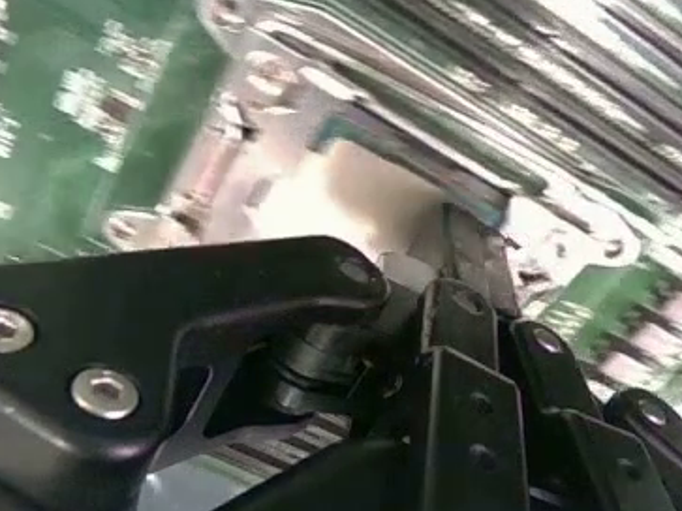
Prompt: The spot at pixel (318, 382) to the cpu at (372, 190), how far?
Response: I get 0.058 metres.

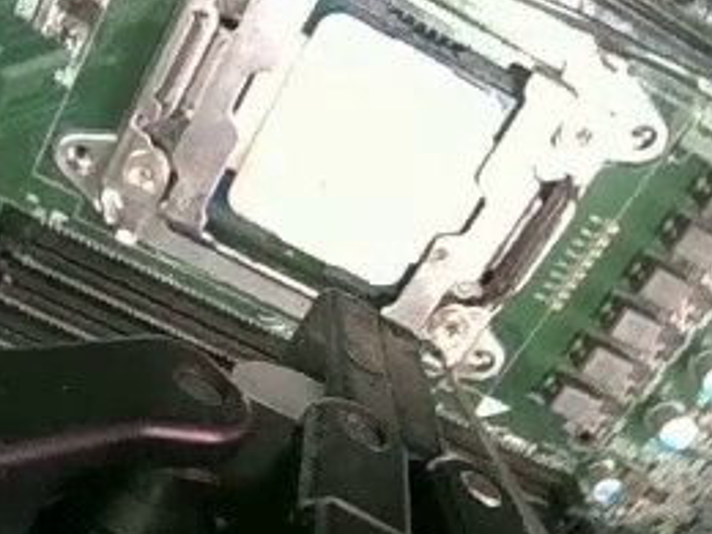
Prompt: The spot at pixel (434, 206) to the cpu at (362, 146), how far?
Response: I get 0.019 metres.

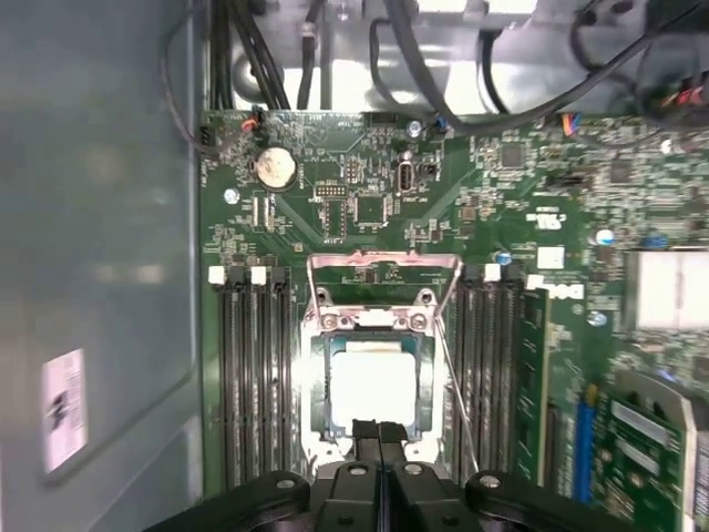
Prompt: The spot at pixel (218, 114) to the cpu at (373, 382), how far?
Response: I get 0.162 metres.

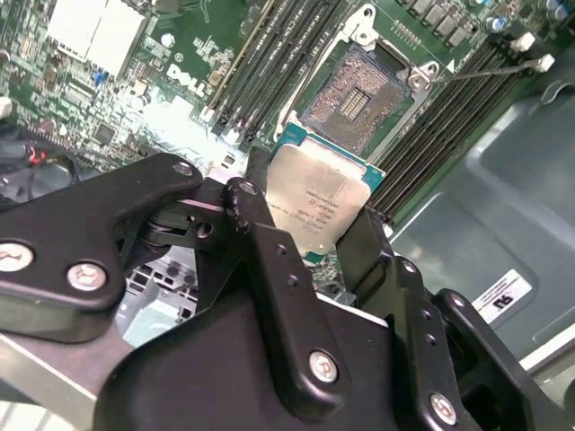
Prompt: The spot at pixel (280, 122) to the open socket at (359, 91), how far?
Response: I get 0.057 metres.

